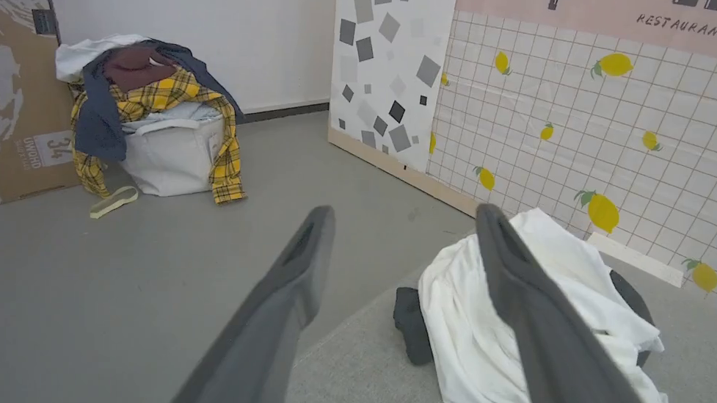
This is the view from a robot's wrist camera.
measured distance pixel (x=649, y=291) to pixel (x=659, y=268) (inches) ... 20
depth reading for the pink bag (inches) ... pink bag not found
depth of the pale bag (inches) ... 43
